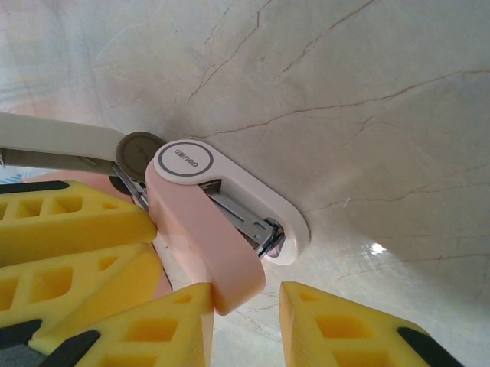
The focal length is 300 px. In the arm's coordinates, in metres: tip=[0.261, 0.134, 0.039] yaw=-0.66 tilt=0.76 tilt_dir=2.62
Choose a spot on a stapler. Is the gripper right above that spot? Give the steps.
Stapler: at (200, 233)
Where the gripper would land: (246, 297)
Error right in the picture ≈ -0.018 m
Error up in the picture ≈ 0.017 m
Picture right, in the arm's axes = (cos(yaw), sin(yaw)) = (cos(-0.66), sin(-0.66)) = (0.790, -0.613)
Picture up, in the arm's axes = (-sin(yaw), cos(yaw)) = (0.613, 0.790)
Move = error right * picture right + error up * picture up = -0.018 * (0.790, -0.613) + 0.017 * (0.613, 0.790) = (-0.004, 0.024) m
New position = tip + move = (0.261, 0.134) + (-0.004, 0.024) = (0.257, 0.158) m
Distance to move = sqrt((-0.004)^2 + 0.024^2) = 0.024 m
Lined up (within 0.02 m)? 0.024 >= 0.02, so no
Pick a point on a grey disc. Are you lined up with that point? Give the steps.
Grey disc: at (142, 149)
Where the gripper would land: (246, 297)
Error right in the picture ≈ -0.082 m
Error up in the picture ≈ 0.019 m
Picture right, in the arm's axes = (cos(yaw), sin(yaw)) = (cos(-0.66), sin(-0.66)) = (0.790, -0.613)
Picture up, in the arm's axes = (-sin(yaw), cos(yaw)) = (0.613, 0.790)
Move = error right * picture right + error up * picture up = -0.082 * (0.790, -0.613) + 0.019 * (0.613, 0.790) = (-0.053, 0.065) m
New position = tip + move = (0.261, 0.134) + (-0.053, 0.065) = (0.208, 0.199) m
Distance to move = sqrt((-0.053)^2 + 0.065^2) = 0.084 m
Lined up (within 0.02 m)? 0.084 >= 0.02, so no
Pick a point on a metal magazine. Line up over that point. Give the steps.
Metal magazine: at (245, 222)
Where the gripper would land: (246, 297)
Error right in the picture ≈ -0.016 m
Error up in the picture ≈ 0.011 m
Picture right, in the arm's axes = (cos(yaw), sin(yaw)) = (cos(-0.66), sin(-0.66)) = (0.790, -0.613)
Picture up, in the arm's axes = (-sin(yaw), cos(yaw)) = (0.613, 0.790)
Move = error right * picture right + error up * picture up = -0.016 * (0.790, -0.613) + 0.011 * (0.613, 0.790) = (-0.006, 0.018) m
New position = tip + move = (0.261, 0.134) + (-0.006, 0.018) = (0.255, 0.152) m
Distance to move = sqrt((-0.006)^2 + 0.018^2) = 0.019 m
Already lined up (within 0.02 m)? 0.019 < 0.02, so yes
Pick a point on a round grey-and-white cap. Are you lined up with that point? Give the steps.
Round grey-and-white cap: at (185, 162)
Where the gripper would land: (246, 297)
Error right in the picture ≈ -0.044 m
Error up in the picture ≈ 0.026 m
Picture right, in the arm's axes = (cos(yaw), sin(yaw)) = (cos(-0.66), sin(-0.66)) = (0.790, -0.613)
Picture up, in the arm's axes = (-sin(yaw), cos(yaw)) = (0.613, 0.790)
Move = error right * picture right + error up * picture up = -0.044 * (0.790, -0.613) + 0.026 * (0.613, 0.790) = (-0.019, 0.048) m
New position = tip + move = (0.261, 0.134) + (-0.019, 0.048) = (0.242, 0.182) m
Distance to move = sqrt((-0.019)^2 + 0.048^2) = 0.052 m
Lined up (within 0.02 m)? 0.052 >= 0.02, so no
